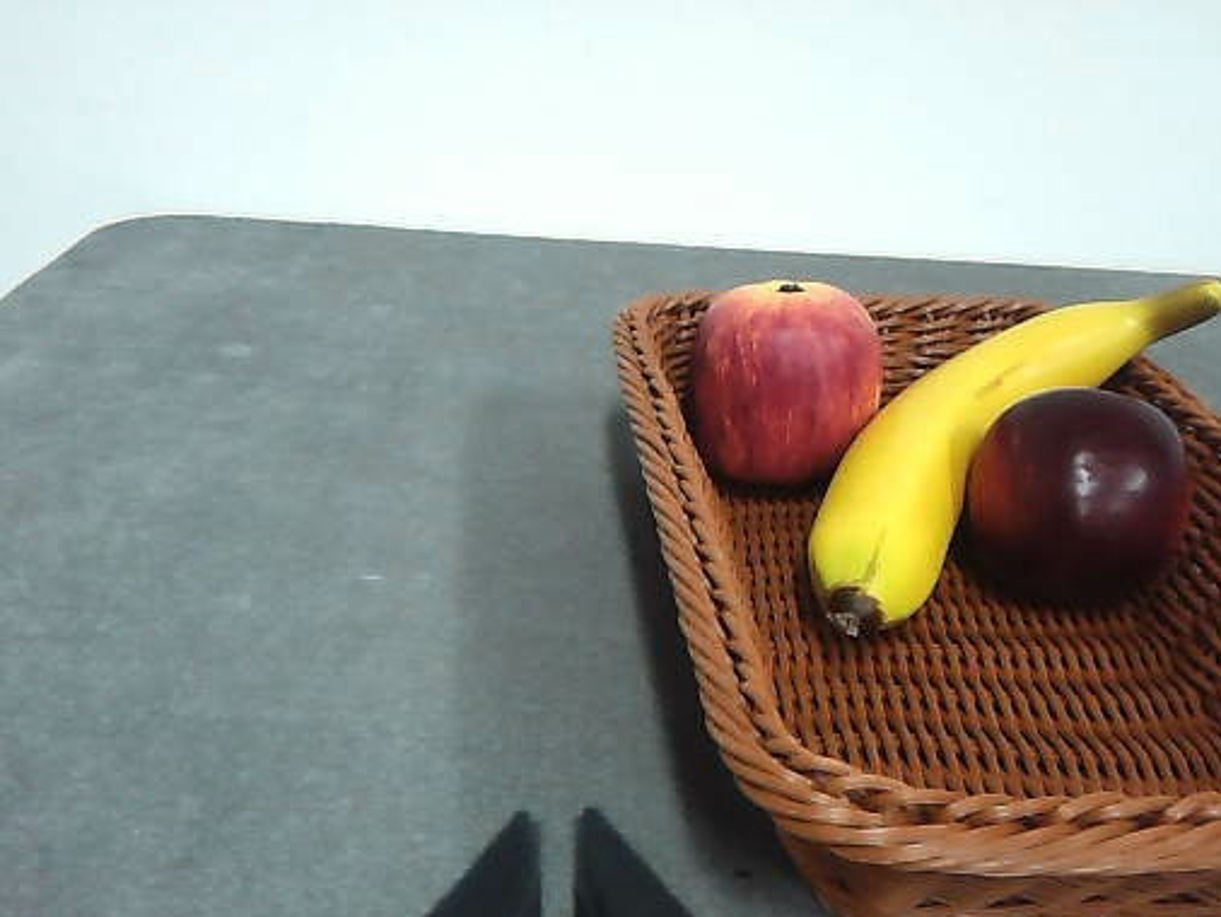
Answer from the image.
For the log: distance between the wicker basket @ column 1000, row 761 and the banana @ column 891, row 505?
Roughly 81 millimetres.
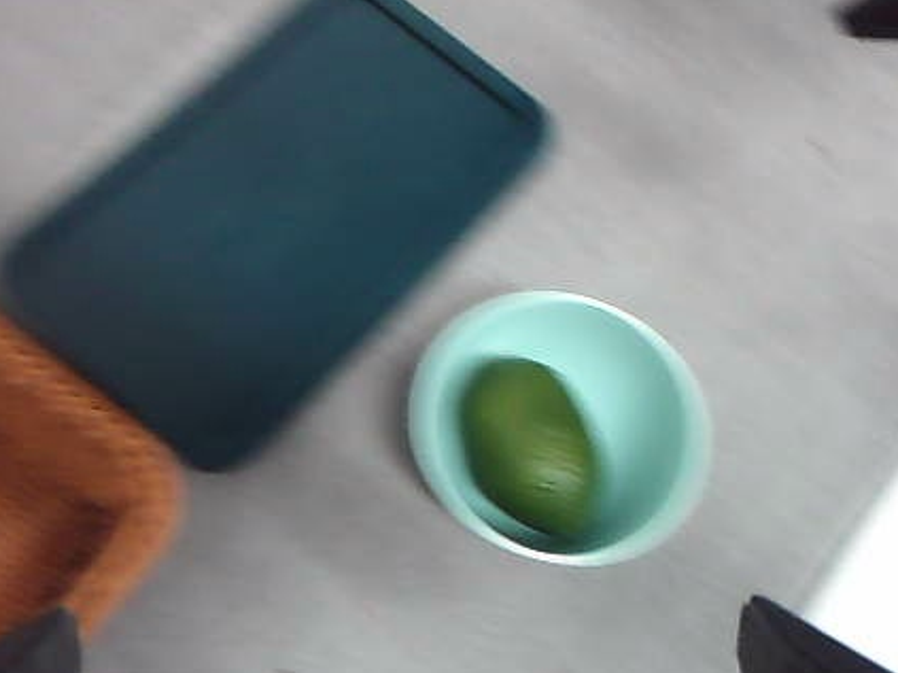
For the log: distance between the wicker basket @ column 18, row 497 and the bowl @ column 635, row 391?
Roughly 283 millimetres.
